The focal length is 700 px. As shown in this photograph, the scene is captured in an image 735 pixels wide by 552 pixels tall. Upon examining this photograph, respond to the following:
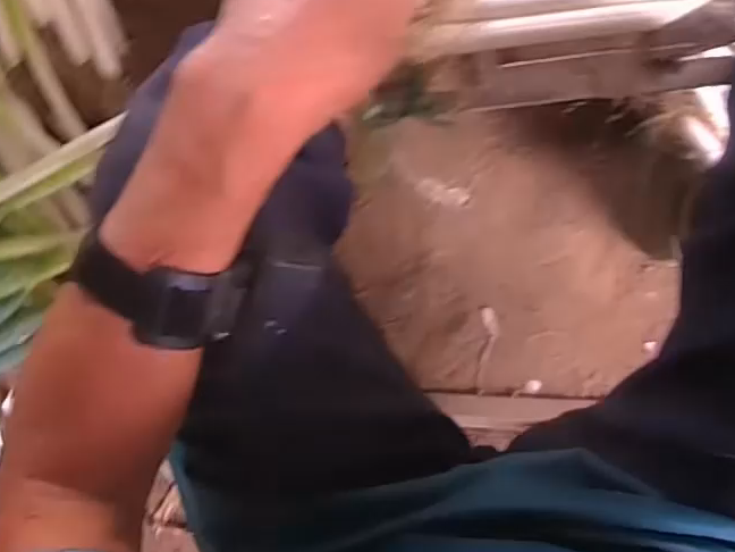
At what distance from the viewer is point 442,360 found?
0.81 meters

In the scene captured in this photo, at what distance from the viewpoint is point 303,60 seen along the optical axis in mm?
269

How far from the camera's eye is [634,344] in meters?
0.78

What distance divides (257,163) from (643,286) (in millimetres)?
611

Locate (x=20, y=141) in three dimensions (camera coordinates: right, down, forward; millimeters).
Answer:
(-429, -155, 779)

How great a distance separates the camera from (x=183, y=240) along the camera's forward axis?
0.27m

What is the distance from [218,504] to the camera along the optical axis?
420 millimetres

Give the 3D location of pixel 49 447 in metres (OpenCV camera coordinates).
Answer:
(-0.134, 0.081, 0.277)

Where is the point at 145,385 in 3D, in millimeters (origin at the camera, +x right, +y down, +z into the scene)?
(-95, 50, 294)

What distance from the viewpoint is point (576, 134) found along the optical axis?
2.359 ft

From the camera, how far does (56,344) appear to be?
279 mm

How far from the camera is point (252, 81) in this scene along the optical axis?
26.0cm

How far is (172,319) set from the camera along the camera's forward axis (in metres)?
0.28
